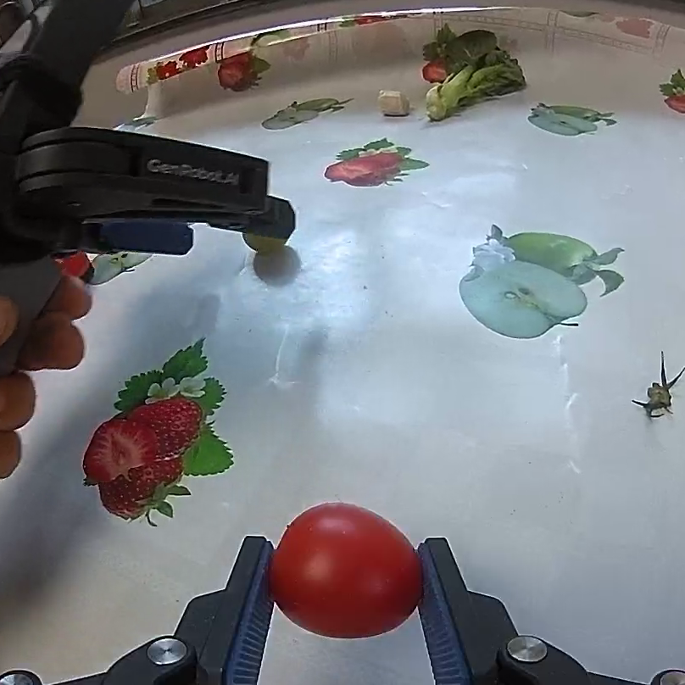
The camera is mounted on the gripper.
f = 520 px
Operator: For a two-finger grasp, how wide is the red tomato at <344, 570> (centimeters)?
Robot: 3.3
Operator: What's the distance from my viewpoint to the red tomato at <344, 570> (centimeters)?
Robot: 10.5
